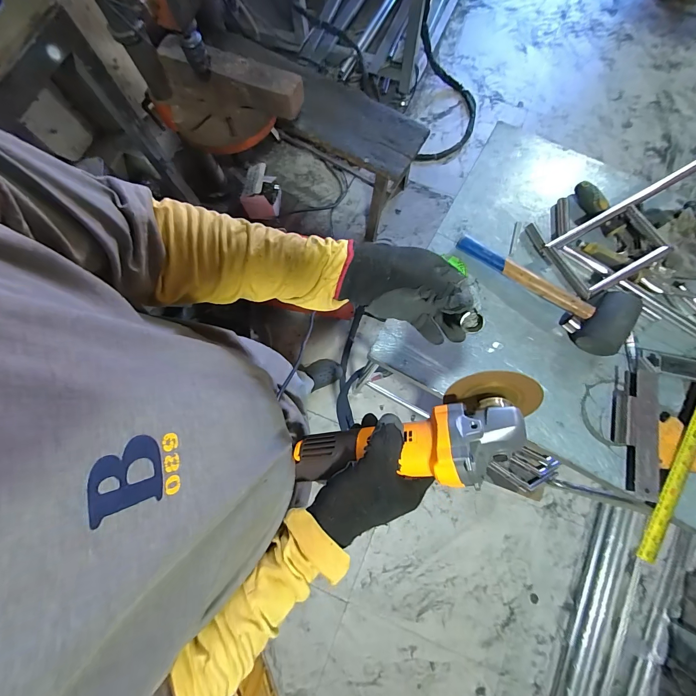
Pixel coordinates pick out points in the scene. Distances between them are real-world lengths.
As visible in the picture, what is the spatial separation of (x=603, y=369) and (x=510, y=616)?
1.240 metres

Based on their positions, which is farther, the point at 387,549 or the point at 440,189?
the point at 440,189

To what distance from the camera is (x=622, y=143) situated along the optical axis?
172.2cm

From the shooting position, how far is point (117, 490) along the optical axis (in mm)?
173

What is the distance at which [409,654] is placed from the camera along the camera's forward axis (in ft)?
4.088

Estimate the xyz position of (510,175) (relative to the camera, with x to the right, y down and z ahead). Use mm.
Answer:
(323, -341, 651)

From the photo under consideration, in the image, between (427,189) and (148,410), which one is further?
(427,189)

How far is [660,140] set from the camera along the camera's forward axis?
170.7 centimetres

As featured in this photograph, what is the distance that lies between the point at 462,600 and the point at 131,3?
2.040m

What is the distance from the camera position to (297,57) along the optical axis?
157.7 centimetres

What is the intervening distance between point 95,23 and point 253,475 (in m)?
1.827

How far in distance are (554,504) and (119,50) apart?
2518 mm

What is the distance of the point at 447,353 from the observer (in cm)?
57.8

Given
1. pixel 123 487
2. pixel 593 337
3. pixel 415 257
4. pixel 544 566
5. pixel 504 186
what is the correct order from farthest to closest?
1. pixel 544 566
2. pixel 504 186
3. pixel 593 337
4. pixel 415 257
5. pixel 123 487

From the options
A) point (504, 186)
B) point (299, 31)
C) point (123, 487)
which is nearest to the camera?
point (123, 487)

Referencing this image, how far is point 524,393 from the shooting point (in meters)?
0.345

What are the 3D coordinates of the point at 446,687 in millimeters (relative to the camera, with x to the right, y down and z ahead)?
(365, 1260, 1221)

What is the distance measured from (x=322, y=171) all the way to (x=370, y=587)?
6.155ft

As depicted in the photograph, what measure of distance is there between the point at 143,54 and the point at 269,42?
104.5 centimetres

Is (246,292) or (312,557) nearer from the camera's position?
(312,557)

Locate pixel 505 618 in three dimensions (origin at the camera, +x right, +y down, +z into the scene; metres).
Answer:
(0.608, 1.045, 1.271)

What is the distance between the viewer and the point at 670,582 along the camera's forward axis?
127.9 centimetres

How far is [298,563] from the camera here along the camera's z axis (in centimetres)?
31.8
